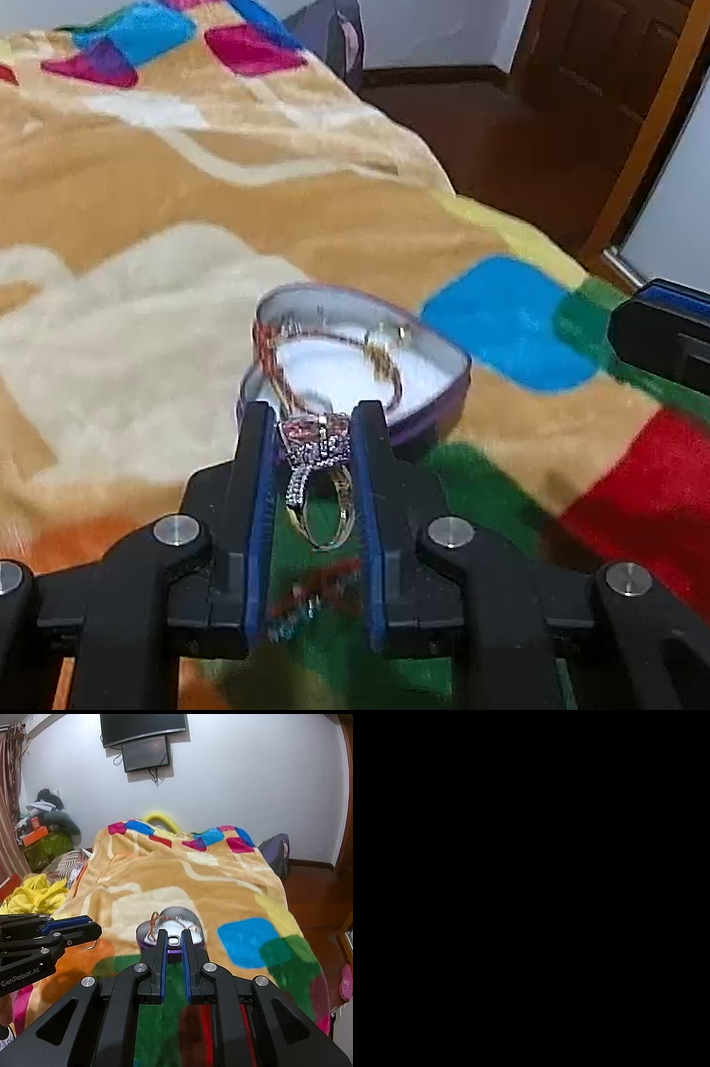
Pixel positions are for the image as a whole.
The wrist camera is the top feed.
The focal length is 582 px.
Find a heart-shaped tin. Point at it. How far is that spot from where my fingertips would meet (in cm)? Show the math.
Where the fingertips would meet: pixel (315, 425), depth ≈ 13.1 cm
Heart-shaped tin: pixel (448, 394), depth ≈ 23.0 cm
Forward = object depth - fingertip depth = 23.0 - 13.1 = 9.9 cm
Right of the fingertips ≈ 5.5 cm
Down from the fingertips ≈ 1.4 cm
Straight-line distance = sqrt(forward^2 + right^2 + down^2) = sqrt(9.9^2 + 5.5^2 + 1.4^2) = 11.4 cm
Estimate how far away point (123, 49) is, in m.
0.690
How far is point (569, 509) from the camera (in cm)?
21.9
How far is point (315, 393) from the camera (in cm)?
24.0
